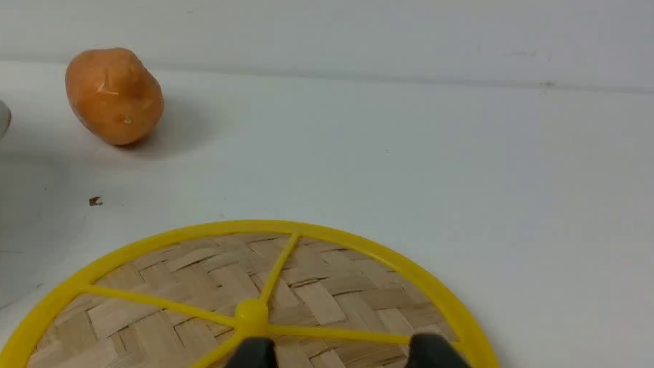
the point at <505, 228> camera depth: 16.1 in
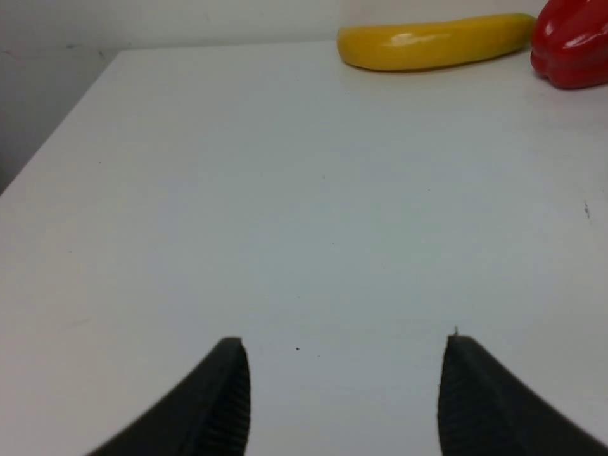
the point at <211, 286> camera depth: 12.7 in
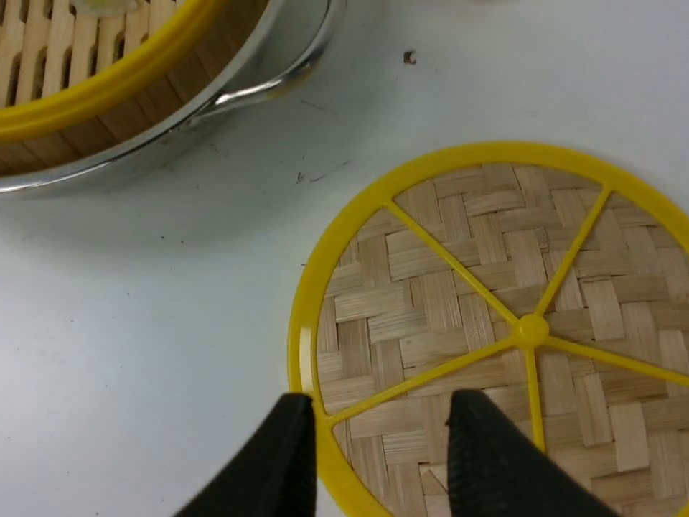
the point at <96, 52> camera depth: 14.3 in
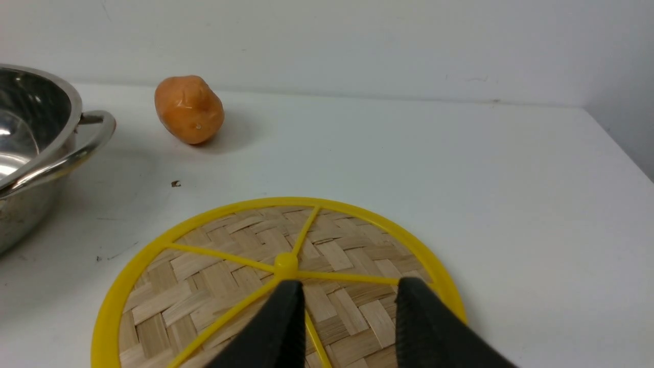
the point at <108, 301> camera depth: 11.3 in
